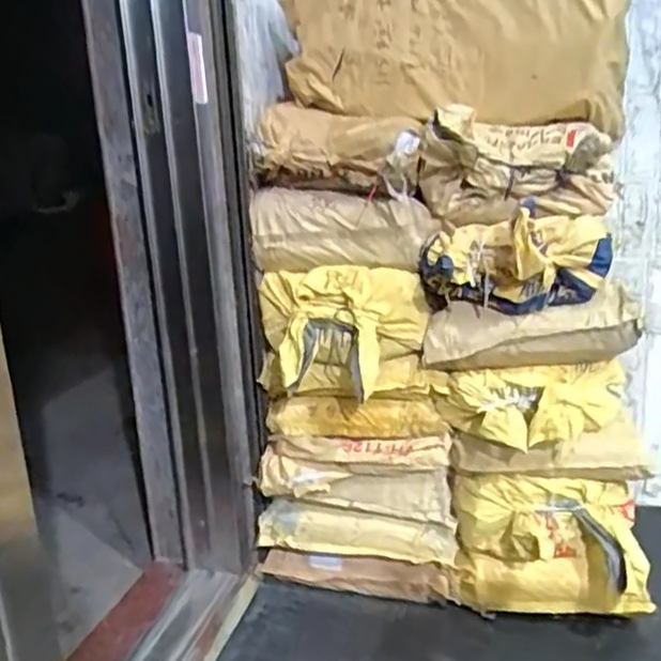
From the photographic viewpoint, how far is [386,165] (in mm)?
1389

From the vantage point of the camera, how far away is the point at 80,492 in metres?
2.69

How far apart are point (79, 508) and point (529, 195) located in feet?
6.56

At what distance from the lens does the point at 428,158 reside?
1.49 m

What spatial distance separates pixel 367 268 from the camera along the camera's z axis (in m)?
1.50

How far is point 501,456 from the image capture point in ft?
5.06

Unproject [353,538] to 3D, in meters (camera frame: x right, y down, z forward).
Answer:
(0.055, 0.499, 1.659)

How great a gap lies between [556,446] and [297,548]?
26.13 inches

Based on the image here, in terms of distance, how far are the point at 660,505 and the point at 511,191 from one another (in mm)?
1167

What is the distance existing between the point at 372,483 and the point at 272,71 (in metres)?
1.11

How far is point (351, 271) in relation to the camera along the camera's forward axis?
1.51 metres

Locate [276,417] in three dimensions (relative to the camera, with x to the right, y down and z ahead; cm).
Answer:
(-12.9, 20.9, 165.9)

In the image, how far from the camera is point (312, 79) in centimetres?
166.5

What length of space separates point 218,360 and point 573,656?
1037mm

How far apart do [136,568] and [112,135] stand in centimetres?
125.5

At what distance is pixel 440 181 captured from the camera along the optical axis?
1.44m

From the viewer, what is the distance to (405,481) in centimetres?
157.9

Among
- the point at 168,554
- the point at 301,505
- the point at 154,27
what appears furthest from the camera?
the point at 168,554

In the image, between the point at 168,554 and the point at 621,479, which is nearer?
the point at 621,479

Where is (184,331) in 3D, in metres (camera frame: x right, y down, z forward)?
(-0.358, 0.001, 1.699)

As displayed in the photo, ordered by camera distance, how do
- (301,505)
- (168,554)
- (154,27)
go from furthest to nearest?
(168,554) > (301,505) > (154,27)

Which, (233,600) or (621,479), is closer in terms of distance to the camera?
(621,479)

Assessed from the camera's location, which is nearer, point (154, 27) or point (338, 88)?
point (154, 27)
